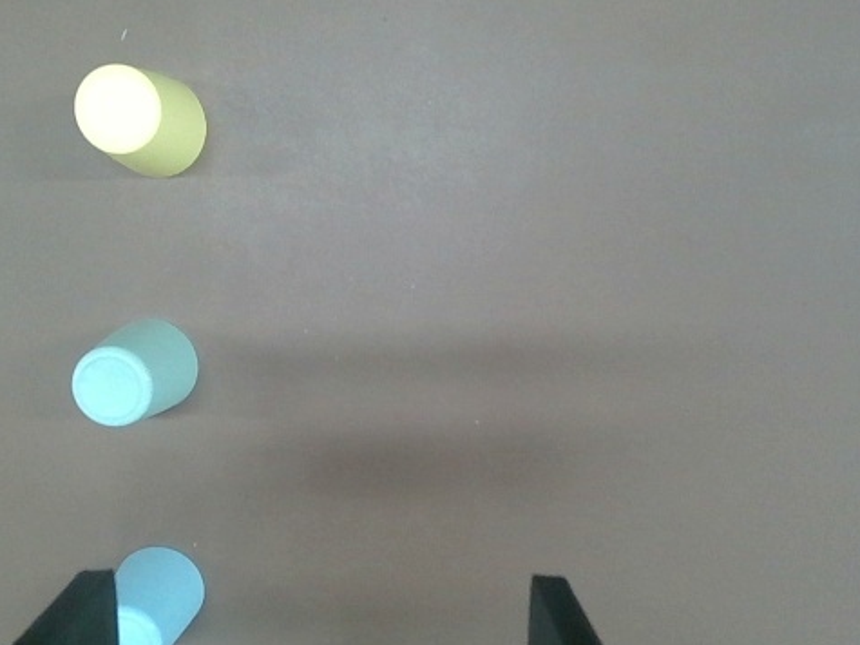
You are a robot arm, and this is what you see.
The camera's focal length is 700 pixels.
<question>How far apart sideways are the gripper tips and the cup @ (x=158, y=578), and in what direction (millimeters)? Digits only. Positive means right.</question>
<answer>-159</answer>
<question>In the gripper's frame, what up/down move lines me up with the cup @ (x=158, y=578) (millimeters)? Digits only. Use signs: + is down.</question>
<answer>176</answer>
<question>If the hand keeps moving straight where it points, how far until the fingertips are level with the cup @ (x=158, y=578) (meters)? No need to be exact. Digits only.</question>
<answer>0.37</answer>
